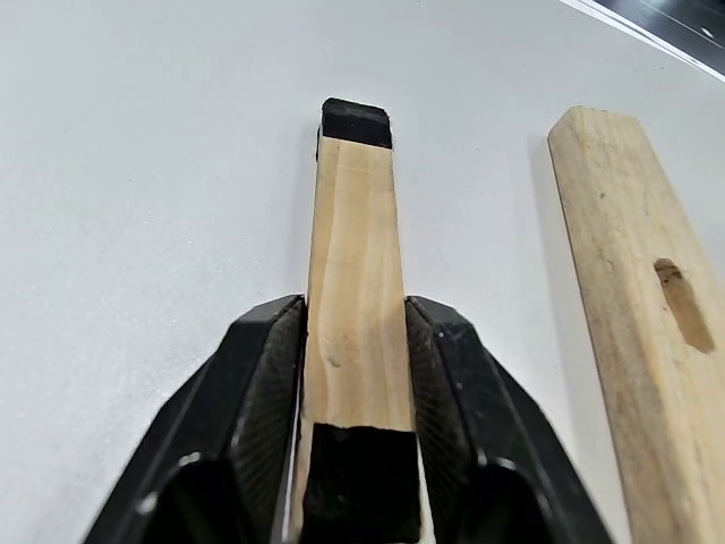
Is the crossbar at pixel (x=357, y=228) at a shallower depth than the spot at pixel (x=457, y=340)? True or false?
false
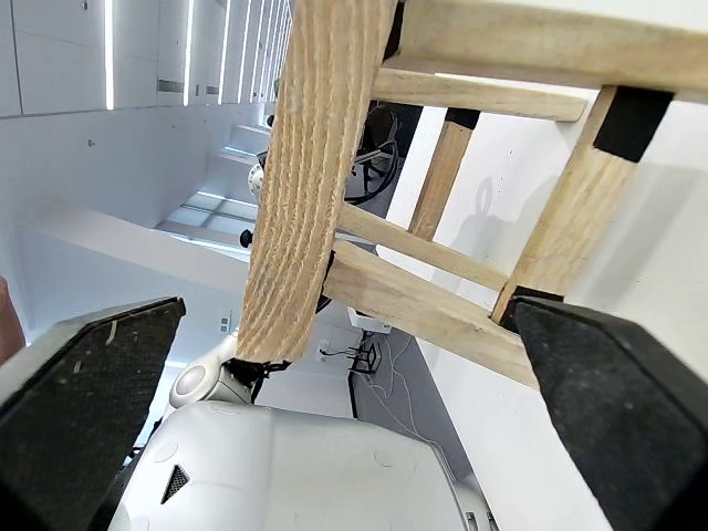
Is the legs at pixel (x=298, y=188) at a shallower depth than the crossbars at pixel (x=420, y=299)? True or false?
true
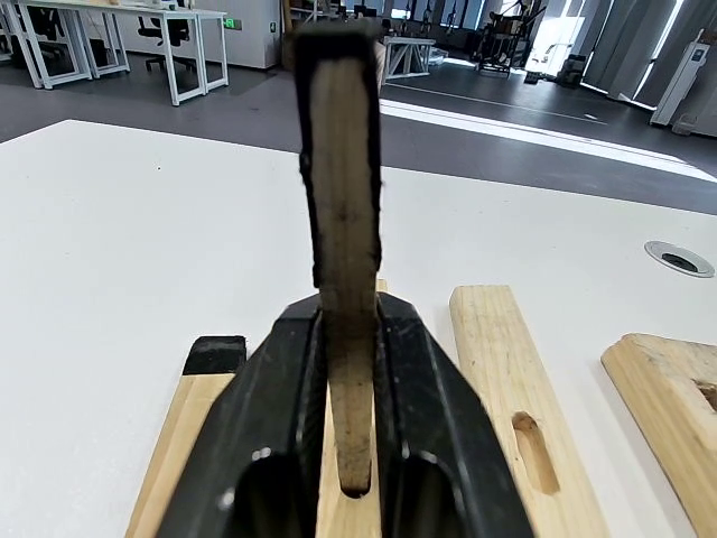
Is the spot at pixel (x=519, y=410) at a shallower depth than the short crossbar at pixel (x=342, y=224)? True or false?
false
